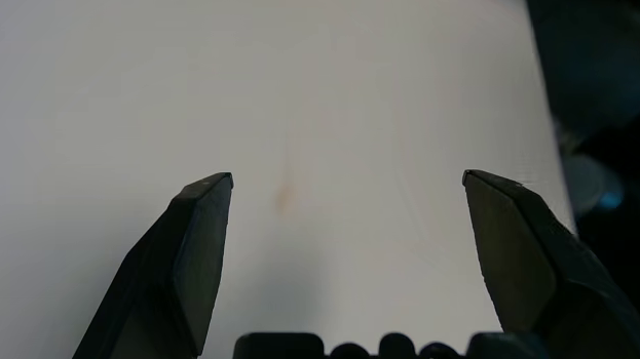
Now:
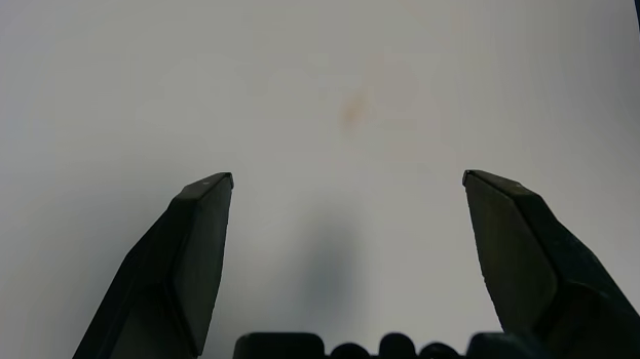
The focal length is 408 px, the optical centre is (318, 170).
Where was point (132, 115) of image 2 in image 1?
[59, 173]
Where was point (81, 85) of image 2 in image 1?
[2, 143]
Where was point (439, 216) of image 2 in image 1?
[379, 259]
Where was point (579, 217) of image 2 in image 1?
hidden
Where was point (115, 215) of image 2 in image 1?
[39, 283]
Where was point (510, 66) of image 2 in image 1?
[440, 107]
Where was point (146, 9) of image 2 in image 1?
[76, 62]
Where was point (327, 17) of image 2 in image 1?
[264, 66]
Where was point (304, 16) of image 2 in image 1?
[241, 66]
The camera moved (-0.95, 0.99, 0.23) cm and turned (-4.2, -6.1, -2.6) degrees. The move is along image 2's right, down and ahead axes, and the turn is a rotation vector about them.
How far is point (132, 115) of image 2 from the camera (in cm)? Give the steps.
Match in image 1: (59, 173)
Lens distortion: small
Without the rotation = (59, 173) rotated by (4.2, 6.1, 2.6) degrees = (116, 134)
Parallax in y = 134 - 115 = 19 px
Pixels from centre = 134 - 170 = -36 px
Depth = (focal length * move down - pixels from centre * move ahead) / parallax = (408 * 0.99 - (-36) * 0.23) / 19 = (403.92 - (-8.28)) / 19 = 412.2 / 19 = 21.7 cm
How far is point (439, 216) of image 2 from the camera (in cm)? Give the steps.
Match in image 1: (379, 259)
Lens distortion: small
Without the rotation = (379, 259) rotated by (4.2, 6.1, 2.6) degrees = (420, 233)
Parallax in x = 420 - 439 = -19 px
Pixels from centre = 420 - 318 = 102 px
Depth = (focal length * move right - pixels from centre * move ahead) / parallax = (408 * (-0.95) - 102 * 0.23) / (-19) = (-387.6 - 23.46) / (-19) = -411.06 / (-19) = 21.6 cm
